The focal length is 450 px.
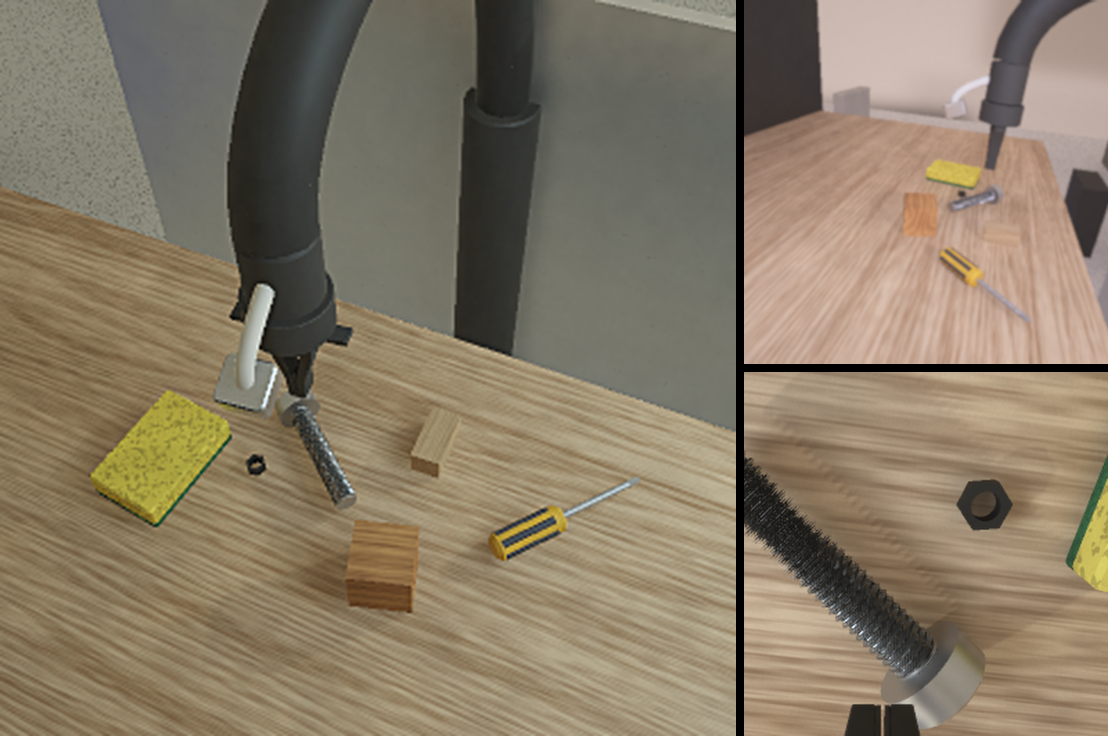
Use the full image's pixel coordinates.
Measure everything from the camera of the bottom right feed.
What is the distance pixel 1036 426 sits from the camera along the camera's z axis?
162mm

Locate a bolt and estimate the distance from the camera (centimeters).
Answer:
(840, 586), 14.5 centimeters

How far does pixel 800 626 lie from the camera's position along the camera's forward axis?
17.5 cm

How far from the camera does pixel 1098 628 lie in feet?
0.61

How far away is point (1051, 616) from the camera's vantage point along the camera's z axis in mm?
182

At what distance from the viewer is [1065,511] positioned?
0.17 metres

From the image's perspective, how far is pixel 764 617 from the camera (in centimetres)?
17.3

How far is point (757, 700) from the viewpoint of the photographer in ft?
0.60

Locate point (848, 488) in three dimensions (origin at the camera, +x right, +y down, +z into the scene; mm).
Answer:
(-28, -23, 163)

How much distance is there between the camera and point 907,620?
0.513 feet

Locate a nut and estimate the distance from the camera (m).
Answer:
[995,513], 0.164 m
